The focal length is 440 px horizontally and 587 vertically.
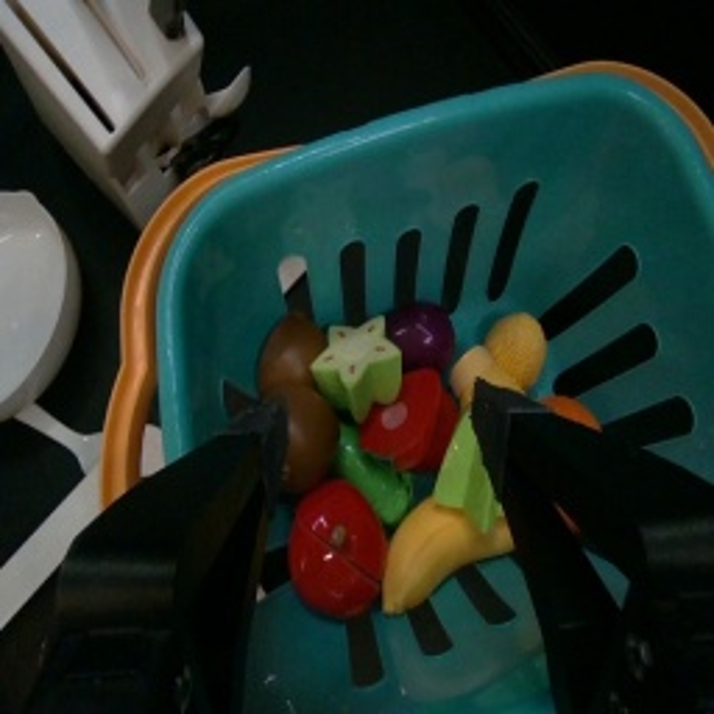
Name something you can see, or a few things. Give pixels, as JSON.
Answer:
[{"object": "teal basket", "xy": [601, 168]}]

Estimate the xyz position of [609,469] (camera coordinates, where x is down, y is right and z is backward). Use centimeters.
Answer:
(1.7, 5.0, -8.6)

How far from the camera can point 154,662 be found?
0.220ft

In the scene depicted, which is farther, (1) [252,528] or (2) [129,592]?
(1) [252,528]

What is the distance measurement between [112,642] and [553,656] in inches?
3.66

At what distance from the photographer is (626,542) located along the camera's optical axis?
2.92 inches

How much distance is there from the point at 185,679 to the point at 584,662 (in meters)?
0.085

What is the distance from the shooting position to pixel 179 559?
0.071 metres

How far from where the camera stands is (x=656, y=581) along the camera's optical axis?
70 mm

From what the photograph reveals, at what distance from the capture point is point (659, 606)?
0.070 m

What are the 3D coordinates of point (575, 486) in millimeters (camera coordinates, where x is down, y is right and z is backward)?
(20, 44, -88)

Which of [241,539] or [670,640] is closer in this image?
[670,640]

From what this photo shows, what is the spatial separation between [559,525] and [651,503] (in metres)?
0.040

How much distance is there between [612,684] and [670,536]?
0.086 feet

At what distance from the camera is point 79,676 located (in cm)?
6.6

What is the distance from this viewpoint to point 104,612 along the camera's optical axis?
7.0 cm

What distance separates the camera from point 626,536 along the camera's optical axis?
74 mm

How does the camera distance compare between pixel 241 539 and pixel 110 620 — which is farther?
pixel 241 539
